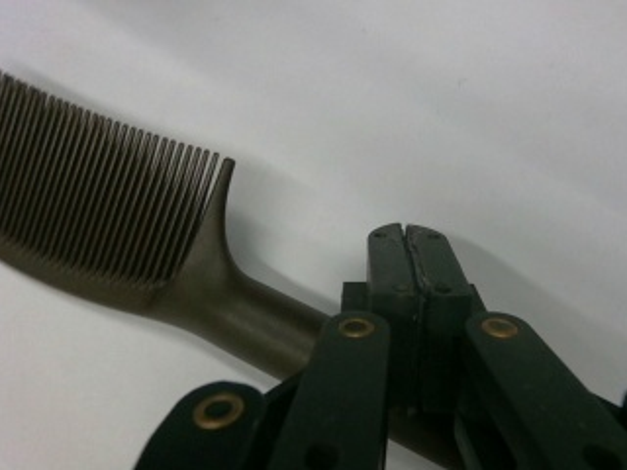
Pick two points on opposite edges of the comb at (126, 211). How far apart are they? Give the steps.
Real size ~ 4.5 cm
Edge pixels: (91, 300), (158, 135)
Apparent size = sqrt((158 - 91)**2 + (300 - 135)**2) = 178 px
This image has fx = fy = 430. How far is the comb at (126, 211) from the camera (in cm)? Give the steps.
Depth = focal length * real size / apparent size = 430 * 4.5 / 178 = 10.9 cm
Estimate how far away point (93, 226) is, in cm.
10.7
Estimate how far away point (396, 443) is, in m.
0.09
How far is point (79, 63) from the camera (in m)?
0.14
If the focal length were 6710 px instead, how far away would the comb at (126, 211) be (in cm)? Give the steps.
Depth = focal length * real size / apparent size = 6710 * 4.5 / 178 = 169.6 cm
